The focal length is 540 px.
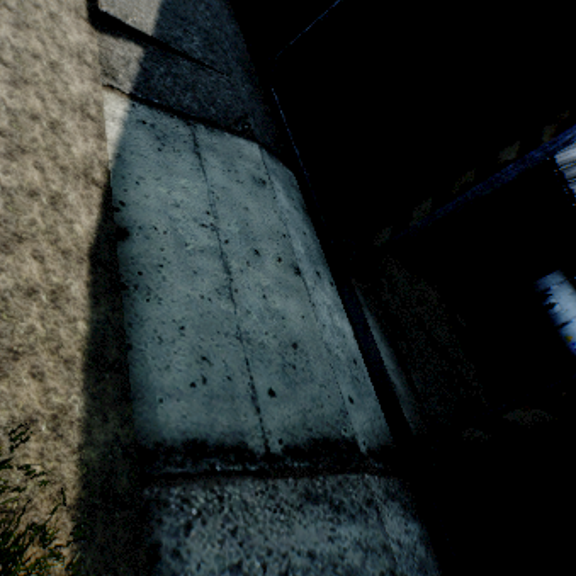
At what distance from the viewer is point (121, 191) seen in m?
5.38

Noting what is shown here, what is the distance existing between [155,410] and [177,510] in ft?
2.47

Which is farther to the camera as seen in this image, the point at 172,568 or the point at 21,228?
the point at 21,228

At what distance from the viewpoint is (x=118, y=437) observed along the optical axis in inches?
151

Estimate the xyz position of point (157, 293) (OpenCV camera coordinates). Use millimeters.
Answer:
(-1213, 40, 4886)

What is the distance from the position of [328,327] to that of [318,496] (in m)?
2.03

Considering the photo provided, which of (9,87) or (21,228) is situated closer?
(21,228)

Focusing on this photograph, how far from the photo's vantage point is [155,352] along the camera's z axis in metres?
4.50

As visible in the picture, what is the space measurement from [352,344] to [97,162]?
3.50 m

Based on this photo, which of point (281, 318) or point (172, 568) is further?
point (281, 318)

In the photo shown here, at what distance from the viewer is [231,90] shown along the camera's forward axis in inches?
314

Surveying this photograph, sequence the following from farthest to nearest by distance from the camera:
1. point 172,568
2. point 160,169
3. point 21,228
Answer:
point 160,169, point 21,228, point 172,568

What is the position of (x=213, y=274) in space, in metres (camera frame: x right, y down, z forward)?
(-0.78, -0.15, 5.46)

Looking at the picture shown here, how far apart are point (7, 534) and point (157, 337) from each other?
2.07 m

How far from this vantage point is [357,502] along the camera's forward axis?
4.87 metres

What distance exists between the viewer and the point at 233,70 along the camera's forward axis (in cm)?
843

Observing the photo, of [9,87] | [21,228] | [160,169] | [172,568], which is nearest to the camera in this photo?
[172,568]

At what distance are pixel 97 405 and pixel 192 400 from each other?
0.85 m

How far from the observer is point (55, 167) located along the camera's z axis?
4763 millimetres

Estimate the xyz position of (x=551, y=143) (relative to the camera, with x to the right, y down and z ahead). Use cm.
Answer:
(285, -159, 614)

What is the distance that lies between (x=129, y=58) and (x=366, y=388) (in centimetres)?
512

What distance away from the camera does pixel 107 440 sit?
3.75 meters

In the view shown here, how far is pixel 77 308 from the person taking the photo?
13.6 ft
